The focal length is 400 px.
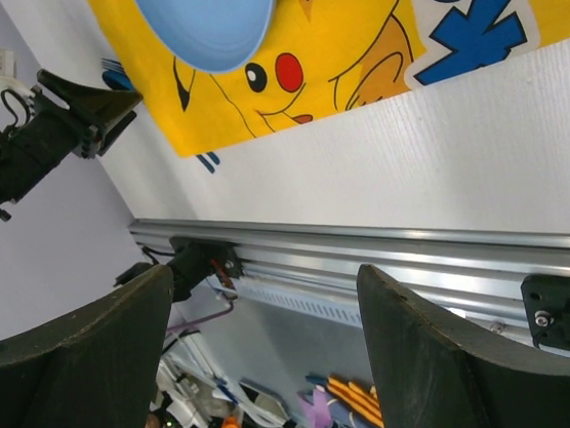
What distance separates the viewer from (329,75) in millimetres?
339

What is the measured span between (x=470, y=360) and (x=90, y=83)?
706mm

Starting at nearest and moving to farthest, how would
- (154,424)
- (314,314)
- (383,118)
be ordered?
1. (383,118)
2. (314,314)
3. (154,424)

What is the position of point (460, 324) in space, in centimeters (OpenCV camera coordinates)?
(4.0, 2.5, 9.2)

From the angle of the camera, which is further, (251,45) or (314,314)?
(314,314)

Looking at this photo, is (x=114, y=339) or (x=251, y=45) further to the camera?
(x=251, y=45)

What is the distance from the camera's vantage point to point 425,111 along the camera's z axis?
0.306 m

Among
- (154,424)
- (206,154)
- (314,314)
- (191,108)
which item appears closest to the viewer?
(191,108)

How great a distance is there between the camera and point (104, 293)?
2.927 ft

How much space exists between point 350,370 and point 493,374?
23.11 inches

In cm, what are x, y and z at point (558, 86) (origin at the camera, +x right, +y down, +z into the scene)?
(16.4, -7.6, 24.3)

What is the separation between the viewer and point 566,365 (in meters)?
0.065

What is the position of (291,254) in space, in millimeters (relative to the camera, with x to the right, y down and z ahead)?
(9, 53, 537)

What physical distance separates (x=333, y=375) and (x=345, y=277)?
244 millimetres

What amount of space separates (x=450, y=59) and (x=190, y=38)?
26.0 cm

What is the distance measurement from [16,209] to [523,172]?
2.789ft

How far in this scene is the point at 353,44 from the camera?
31.1 cm

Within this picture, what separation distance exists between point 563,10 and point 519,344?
0.222 m

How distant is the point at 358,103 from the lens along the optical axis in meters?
0.338

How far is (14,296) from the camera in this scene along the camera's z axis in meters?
0.772

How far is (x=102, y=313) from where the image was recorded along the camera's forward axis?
9.4 centimetres

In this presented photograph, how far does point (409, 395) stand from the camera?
0.096m
